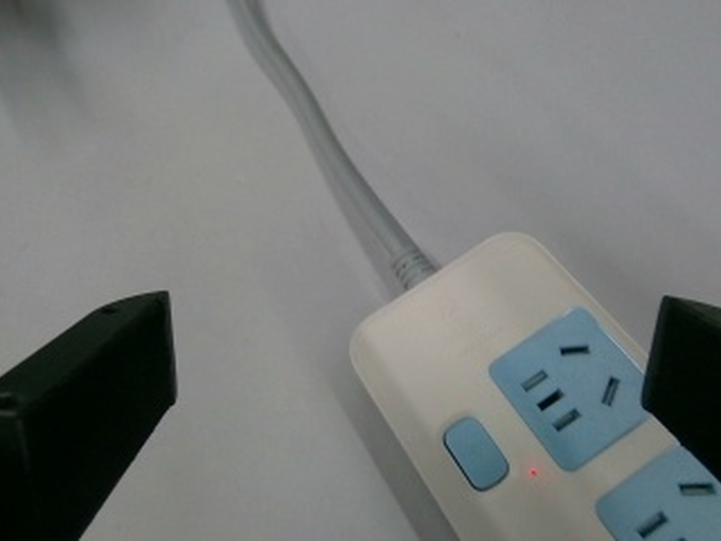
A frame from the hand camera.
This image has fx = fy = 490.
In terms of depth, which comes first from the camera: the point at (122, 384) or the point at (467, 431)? The point at (122, 384)
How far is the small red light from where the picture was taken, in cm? 12.5 cm
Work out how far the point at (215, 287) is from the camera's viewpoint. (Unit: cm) 20.2 cm
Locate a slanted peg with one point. I don't see the slanted peg anywhere in the frame.
